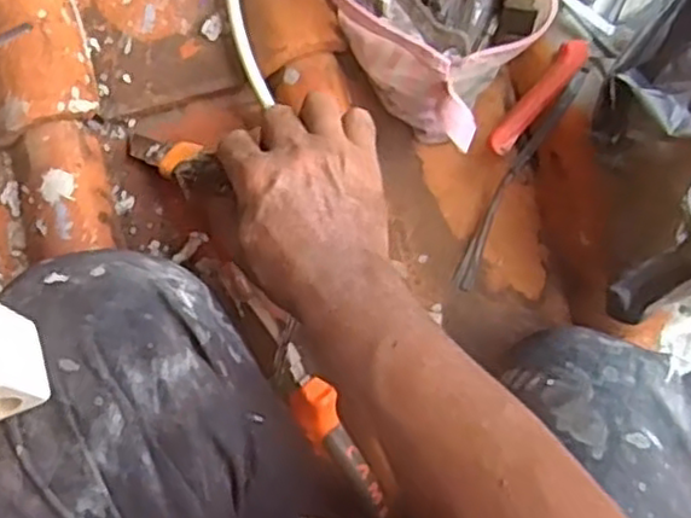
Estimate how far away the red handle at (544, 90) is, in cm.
55.7
